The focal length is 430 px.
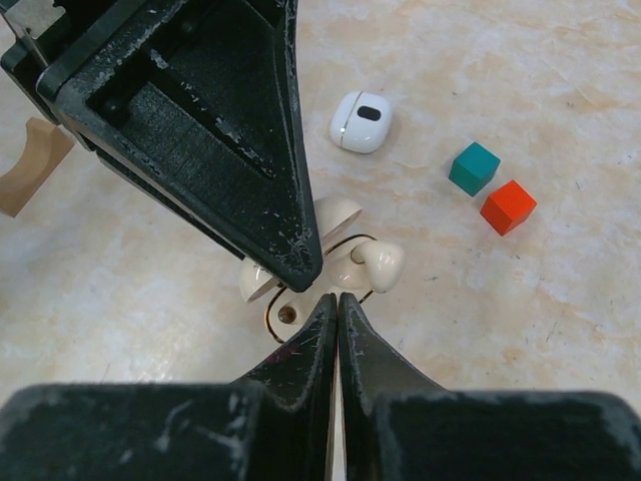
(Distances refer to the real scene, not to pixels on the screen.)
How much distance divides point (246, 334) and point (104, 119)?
0.20 meters

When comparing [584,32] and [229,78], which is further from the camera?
[584,32]

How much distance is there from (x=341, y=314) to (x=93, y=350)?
0.778ft

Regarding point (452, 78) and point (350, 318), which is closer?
point (350, 318)

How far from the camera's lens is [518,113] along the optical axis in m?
0.36

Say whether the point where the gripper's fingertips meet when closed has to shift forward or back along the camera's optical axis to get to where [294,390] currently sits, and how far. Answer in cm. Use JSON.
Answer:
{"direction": "back", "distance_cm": 7.7}

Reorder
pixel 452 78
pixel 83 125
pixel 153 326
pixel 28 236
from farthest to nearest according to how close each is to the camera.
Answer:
pixel 452 78 → pixel 28 236 → pixel 153 326 → pixel 83 125

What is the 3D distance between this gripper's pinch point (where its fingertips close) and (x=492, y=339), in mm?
175

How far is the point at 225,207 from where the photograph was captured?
127 mm

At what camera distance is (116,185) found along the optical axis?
0.35m

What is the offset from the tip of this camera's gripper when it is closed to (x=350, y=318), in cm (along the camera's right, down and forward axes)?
(0.1, -0.1, -3.3)

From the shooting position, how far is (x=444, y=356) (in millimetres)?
277

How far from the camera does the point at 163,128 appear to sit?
120mm

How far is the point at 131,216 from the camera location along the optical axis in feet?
1.11

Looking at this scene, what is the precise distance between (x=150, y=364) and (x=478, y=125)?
0.31 meters

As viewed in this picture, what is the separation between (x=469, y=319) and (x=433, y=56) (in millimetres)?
251

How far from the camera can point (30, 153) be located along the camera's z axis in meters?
0.36

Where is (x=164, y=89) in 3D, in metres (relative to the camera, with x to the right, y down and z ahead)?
(-0.041, -0.040, 0.118)

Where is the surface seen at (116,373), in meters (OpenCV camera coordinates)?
(-0.131, 0.086, 0.288)

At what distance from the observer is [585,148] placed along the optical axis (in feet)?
1.12

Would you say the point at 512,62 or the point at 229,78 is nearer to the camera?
the point at 229,78

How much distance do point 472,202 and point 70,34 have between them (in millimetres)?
283

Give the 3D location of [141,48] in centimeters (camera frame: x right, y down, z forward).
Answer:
(-4.3, -4.6, 10.7)

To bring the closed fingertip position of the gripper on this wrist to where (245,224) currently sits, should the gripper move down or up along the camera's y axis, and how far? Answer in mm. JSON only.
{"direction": "up", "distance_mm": 26}

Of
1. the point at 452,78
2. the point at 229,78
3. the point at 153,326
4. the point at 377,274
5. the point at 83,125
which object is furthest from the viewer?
the point at 452,78

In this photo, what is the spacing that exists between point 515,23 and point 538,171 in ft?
0.58

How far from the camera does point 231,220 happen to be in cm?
12.8
